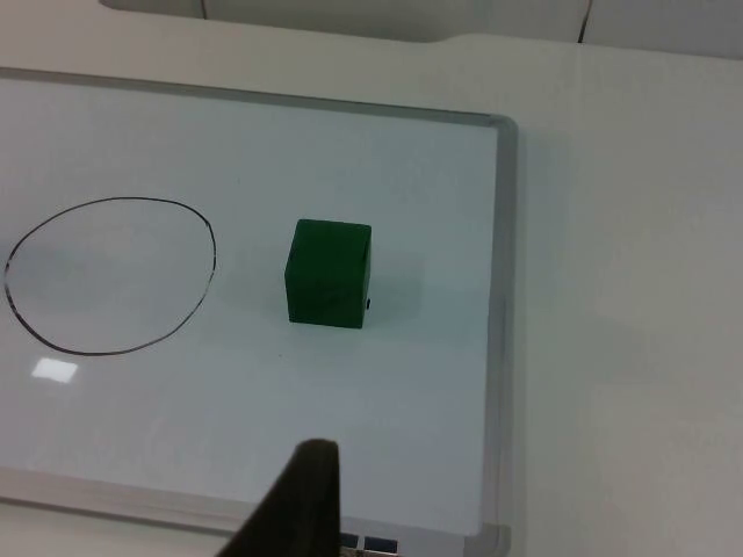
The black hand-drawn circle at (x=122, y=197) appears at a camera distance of 55cm.
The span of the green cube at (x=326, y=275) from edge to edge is 5cm.
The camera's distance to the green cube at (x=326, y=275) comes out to 43cm.
